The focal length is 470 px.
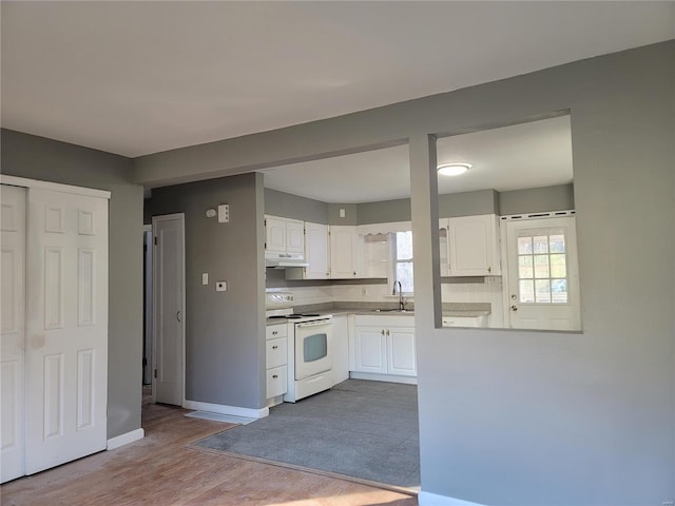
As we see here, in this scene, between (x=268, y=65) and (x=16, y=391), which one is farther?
(x=16, y=391)

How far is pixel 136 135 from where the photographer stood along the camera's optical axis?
342cm

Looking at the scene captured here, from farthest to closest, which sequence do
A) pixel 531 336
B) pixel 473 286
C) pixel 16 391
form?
1. pixel 473 286
2. pixel 16 391
3. pixel 531 336

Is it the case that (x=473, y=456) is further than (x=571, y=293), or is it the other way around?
(x=571, y=293)

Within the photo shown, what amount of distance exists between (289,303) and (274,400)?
1.37m

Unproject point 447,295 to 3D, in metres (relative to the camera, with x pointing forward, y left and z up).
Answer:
(6.26, -1.47, -0.57)

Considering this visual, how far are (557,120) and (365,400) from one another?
334 cm

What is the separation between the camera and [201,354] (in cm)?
483

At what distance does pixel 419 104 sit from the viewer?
9.14 feet

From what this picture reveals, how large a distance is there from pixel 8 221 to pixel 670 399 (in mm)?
3941

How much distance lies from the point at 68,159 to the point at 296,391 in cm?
310

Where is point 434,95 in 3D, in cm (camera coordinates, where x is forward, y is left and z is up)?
(273, -56, 92)

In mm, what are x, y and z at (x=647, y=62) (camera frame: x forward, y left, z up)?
(2219, -1458, 897)

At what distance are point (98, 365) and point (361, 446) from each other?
2142mm

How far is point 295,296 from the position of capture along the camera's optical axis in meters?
6.17

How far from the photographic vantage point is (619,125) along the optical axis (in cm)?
228

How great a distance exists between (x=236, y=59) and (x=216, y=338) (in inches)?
125

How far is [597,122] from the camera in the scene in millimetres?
2328

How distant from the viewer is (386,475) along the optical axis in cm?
311

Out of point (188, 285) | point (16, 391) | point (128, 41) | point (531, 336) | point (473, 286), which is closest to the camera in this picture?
point (128, 41)

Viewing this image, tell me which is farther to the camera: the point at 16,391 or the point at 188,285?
the point at 188,285

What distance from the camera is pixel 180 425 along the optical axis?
14.2 feet

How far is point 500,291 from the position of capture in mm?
6027
